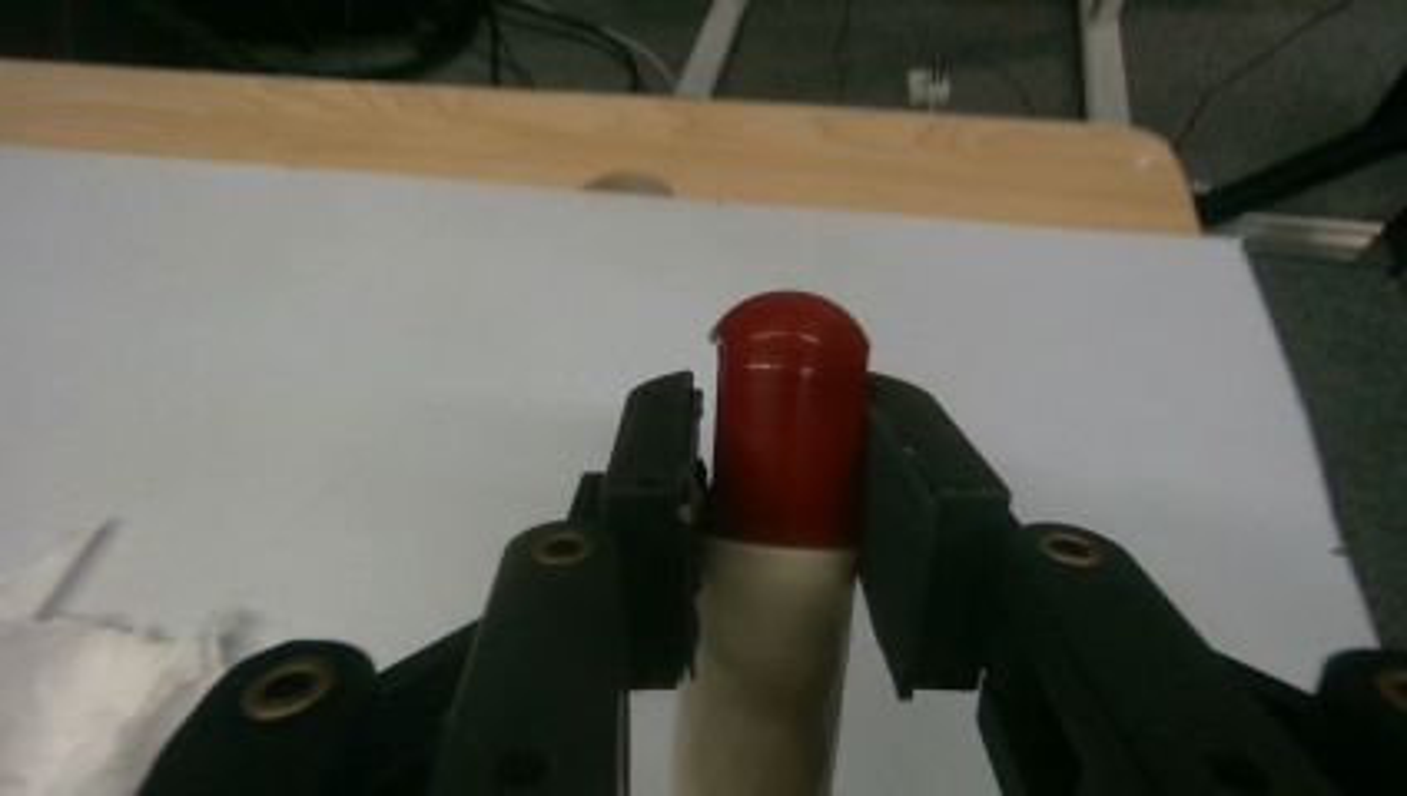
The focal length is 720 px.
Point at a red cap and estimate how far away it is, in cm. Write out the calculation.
Location: (791, 412)
Opposite edges: (787, 544), (792, 292)
Size in pixels = sqrt((792 - 787)^2 + (544 - 292)^2) = 252 px
Real size: about 3.0 cm
Depth = focal length * real size / size in pixels = 720 * 3.0 / 252 = 8.6 cm
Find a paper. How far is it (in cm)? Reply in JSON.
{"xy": [84, 681], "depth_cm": 20.1}
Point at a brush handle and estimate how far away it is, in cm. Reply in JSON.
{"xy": [781, 582], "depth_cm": 8.5}
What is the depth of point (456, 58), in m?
1.550
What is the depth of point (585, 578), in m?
0.066
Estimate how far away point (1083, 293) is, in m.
0.261
